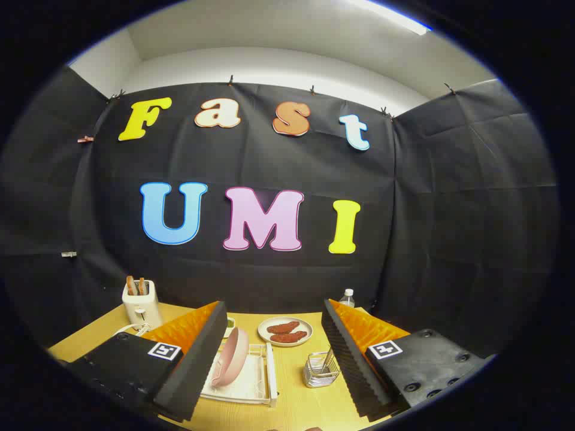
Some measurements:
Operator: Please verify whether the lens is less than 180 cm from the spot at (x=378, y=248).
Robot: yes
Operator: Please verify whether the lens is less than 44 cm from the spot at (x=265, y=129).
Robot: no
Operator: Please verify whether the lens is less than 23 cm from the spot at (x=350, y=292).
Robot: no
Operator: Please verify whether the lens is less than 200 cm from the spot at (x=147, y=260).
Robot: yes
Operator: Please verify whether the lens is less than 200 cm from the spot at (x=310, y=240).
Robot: yes
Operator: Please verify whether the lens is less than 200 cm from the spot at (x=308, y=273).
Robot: yes
